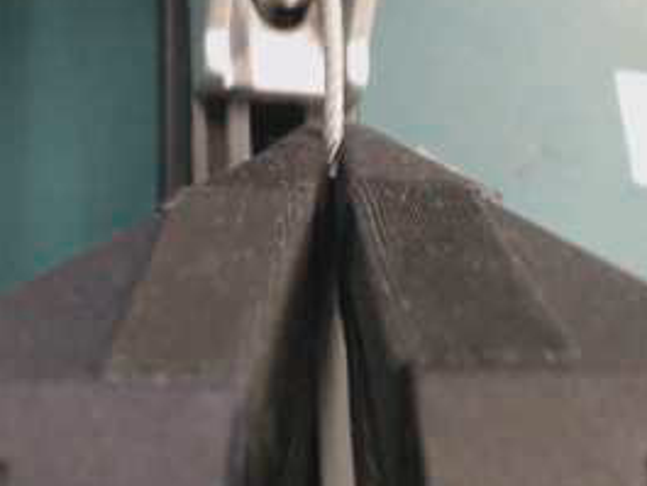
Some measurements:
> distance from pixel (572, 72) to pixel (218, 98)? Answer in centimetres.
7.9 centimetres
> Between pixel (52, 37) and pixel (218, 98), which is at greater depth?
pixel (52, 37)
> Compare the depth of pixel (42, 264) and pixel (548, 101); which is closer to the camera?
pixel (42, 264)
> Please tell me the depth of pixel (1, 267) as seen from the camera. Answer in centimetres.
19.2 centimetres
> Could you estimate how far pixel (572, 72) is from the camera? Answer in centimetres.
23.0 centimetres
> the depth at pixel (467, 167)? Answer in centimetres.
21.9 centimetres
> How far would I have to move to get from pixel (467, 167) to pixel (548, 101) in a straight line? Answer in centimetres.
1.8 centimetres
